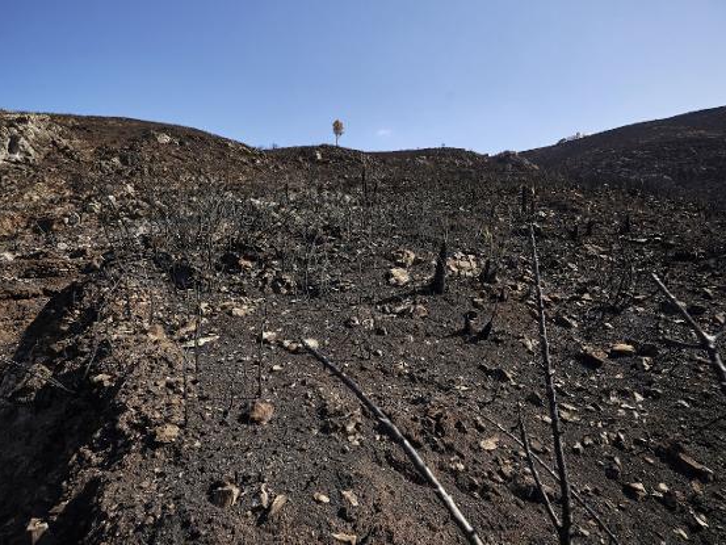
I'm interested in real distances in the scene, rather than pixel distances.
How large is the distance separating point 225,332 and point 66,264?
489 cm

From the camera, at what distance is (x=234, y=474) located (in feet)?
9.08

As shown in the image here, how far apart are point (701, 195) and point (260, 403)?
65.3 feet

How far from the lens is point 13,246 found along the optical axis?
872 centimetres

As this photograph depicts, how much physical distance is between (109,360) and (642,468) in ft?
15.5

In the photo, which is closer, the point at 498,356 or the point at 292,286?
the point at 498,356

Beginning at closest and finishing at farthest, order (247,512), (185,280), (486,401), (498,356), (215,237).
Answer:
(247,512), (486,401), (498,356), (185,280), (215,237)

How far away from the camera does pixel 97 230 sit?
9.61 m

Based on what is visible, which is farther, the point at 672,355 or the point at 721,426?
the point at 672,355

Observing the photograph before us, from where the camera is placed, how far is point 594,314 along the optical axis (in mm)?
6531

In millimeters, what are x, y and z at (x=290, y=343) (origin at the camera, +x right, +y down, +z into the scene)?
(-753, 738, 4700)

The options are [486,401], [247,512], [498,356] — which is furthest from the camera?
[498,356]

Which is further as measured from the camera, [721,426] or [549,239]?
[549,239]

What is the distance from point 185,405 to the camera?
131 inches

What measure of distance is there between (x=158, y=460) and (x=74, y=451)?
857mm

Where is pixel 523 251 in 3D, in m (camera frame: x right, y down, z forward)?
(3.14, -0.41, 8.87)

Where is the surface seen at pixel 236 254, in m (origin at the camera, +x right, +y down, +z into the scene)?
(-1.91, -0.28, 6.82)

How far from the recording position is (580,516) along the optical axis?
308cm

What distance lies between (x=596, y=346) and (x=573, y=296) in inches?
61.1

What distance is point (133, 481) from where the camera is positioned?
8.94 ft

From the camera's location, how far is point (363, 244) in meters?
8.10

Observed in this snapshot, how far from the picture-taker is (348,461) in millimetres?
3017

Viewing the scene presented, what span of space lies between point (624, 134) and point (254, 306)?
1498 inches
